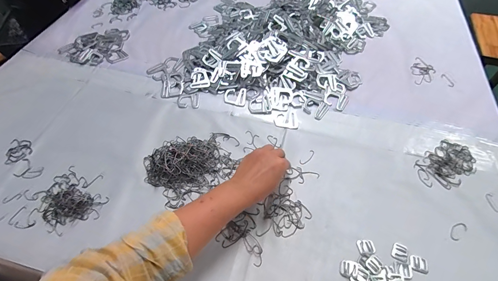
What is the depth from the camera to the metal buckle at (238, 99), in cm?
62.8
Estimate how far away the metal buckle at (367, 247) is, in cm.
43.4
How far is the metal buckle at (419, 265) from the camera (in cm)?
41.8
